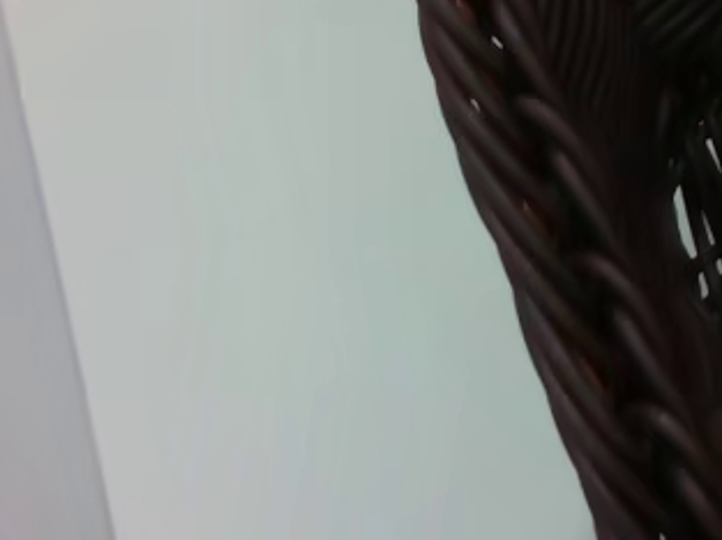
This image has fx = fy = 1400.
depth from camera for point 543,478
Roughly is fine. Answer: 351 mm.
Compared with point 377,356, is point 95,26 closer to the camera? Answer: No.
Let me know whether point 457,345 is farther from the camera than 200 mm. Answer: Yes.
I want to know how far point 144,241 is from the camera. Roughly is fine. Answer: 419 mm.
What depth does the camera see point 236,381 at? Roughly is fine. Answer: 395 mm.
